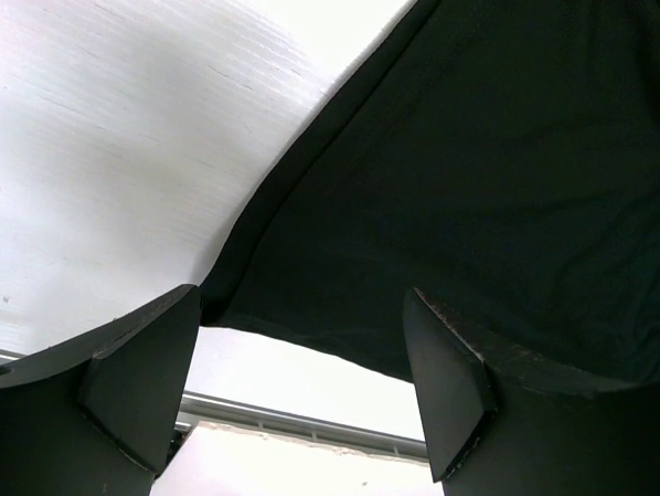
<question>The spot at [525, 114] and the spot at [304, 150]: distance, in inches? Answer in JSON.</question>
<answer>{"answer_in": 4.3}</answer>
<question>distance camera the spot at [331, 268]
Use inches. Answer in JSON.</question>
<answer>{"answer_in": 10.1}</answer>
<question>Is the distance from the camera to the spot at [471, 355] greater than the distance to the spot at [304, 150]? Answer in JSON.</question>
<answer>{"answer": false}</answer>
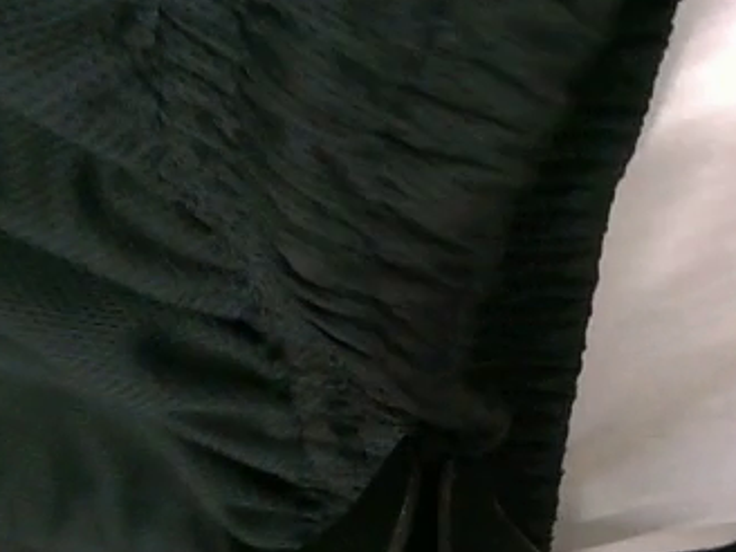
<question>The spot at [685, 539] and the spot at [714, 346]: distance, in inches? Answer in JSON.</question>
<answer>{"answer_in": 1.8}</answer>
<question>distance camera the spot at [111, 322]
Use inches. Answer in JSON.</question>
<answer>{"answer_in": 6.5}</answer>
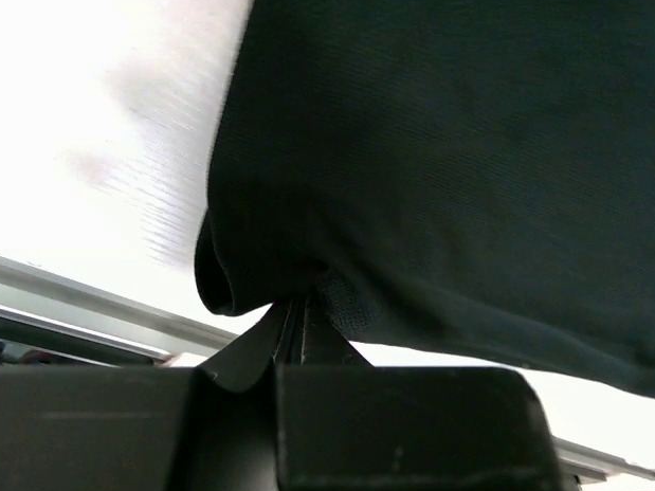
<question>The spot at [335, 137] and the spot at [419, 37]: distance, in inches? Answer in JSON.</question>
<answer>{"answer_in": 1.2}</answer>
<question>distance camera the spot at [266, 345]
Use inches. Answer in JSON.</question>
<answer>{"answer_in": 3.6}</answer>
